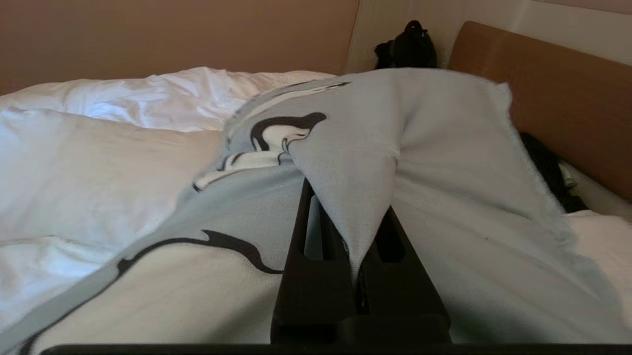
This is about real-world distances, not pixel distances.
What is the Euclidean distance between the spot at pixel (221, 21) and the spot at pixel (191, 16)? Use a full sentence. As the crow flies, the spot at pixel (221, 21) to the spot at pixel (191, 16) is 0.17 metres.
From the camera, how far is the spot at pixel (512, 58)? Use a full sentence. The camera sees the spot at pixel (512, 58) at a depth of 1.23 metres.
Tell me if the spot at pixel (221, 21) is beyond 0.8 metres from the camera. Yes.
